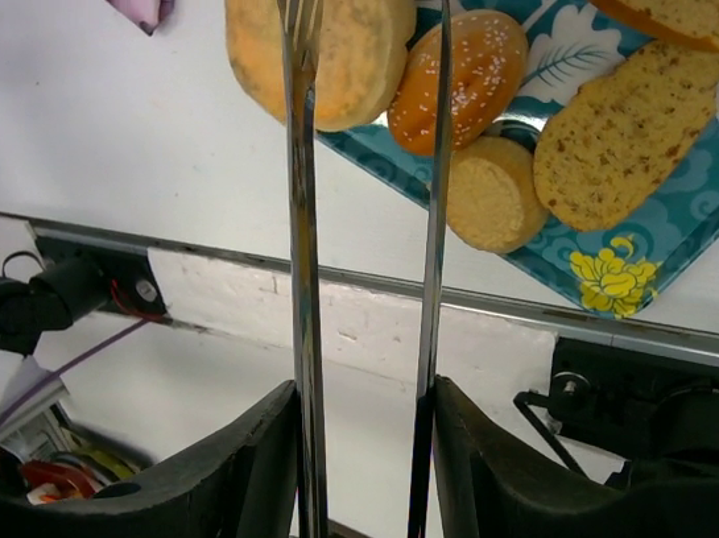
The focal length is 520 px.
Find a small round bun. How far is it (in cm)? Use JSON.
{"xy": [492, 195], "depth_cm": 27.8}
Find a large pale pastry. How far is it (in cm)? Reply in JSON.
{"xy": [359, 50], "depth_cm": 24.7}
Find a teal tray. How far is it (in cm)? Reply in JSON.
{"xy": [699, 195], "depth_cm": 26.5}
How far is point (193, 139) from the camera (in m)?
0.412
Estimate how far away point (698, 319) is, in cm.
30.3
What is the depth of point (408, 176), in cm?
33.4
